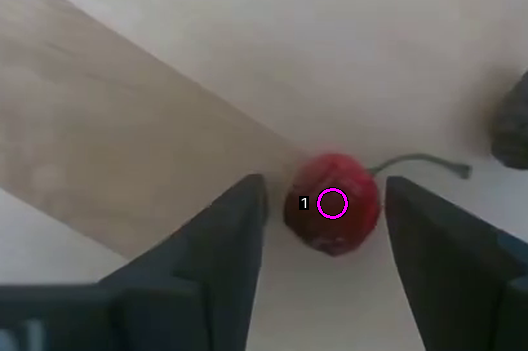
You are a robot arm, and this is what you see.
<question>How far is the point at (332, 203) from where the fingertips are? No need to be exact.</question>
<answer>Roughly 11 mm</answer>
